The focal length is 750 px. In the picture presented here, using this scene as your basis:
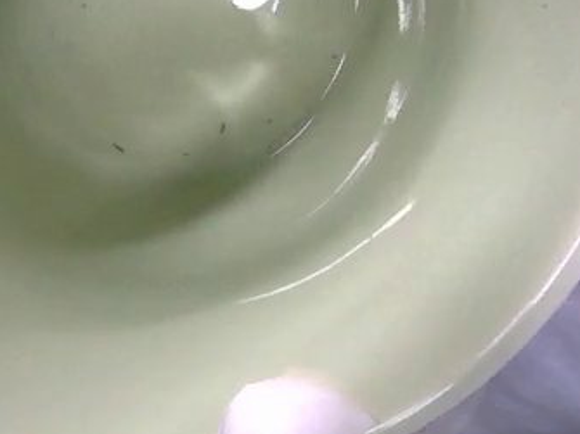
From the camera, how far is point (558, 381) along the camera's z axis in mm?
399

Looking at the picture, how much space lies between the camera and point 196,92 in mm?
143

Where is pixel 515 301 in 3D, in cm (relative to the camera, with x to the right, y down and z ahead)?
(2.6, 1.0, 9.0)

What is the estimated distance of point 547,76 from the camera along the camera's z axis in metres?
0.10

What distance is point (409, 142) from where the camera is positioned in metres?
0.12

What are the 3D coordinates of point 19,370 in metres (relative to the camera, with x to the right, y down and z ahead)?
(-0.032, 0.018, 0.085)

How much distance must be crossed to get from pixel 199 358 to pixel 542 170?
4.8cm

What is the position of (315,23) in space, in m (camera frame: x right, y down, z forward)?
(0.004, -0.035, 0.142)

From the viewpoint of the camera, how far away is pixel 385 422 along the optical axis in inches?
3.49

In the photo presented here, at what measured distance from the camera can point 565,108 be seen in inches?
3.67

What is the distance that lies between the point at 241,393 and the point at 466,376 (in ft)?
0.09

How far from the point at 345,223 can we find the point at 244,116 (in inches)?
1.53

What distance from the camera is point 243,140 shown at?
5.67 inches

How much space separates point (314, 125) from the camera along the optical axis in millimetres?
141

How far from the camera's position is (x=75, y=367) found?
3.55 inches

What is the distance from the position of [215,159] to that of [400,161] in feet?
0.13
